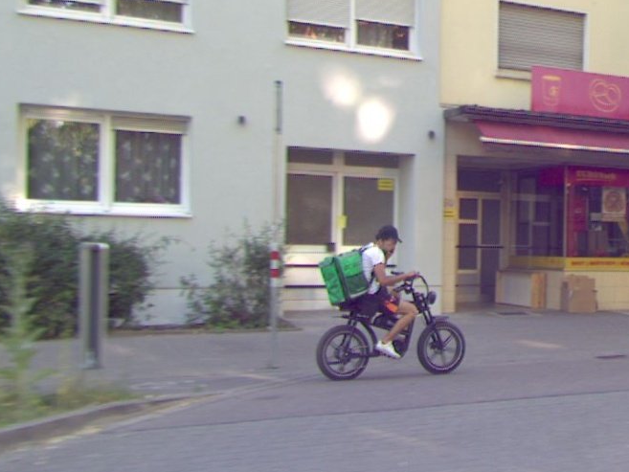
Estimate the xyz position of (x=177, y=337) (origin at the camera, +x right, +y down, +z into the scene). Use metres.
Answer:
(-1.69, 1.27, 13.07)

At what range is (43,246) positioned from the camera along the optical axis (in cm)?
1379

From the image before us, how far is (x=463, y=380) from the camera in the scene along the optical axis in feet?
28.9

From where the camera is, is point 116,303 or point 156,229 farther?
point 156,229

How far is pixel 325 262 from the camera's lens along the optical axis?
9942 millimetres

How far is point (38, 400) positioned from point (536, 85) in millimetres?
11562

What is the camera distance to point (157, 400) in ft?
26.7

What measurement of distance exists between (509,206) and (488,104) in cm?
444

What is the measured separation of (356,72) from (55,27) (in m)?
4.64

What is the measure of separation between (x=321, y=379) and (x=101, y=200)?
763cm

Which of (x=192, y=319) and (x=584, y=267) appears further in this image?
(x=584, y=267)

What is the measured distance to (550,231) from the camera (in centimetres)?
1973

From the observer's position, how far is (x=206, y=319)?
1451 cm

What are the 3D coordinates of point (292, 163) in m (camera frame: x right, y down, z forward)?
(-0.33, -1.24, 17.25)

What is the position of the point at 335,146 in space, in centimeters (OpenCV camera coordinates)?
(42, -155, 1743)

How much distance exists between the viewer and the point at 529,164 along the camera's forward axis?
2027cm

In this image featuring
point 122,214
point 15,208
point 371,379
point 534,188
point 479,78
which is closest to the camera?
point 371,379

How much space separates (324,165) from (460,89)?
9.30 feet

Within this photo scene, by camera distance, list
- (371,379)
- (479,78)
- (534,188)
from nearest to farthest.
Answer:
(371,379), (479,78), (534,188)

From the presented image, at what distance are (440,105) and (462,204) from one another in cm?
376

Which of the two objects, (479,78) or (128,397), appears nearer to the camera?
(128,397)

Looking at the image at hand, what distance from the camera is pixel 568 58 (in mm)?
18102

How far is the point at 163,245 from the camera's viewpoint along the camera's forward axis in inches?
624
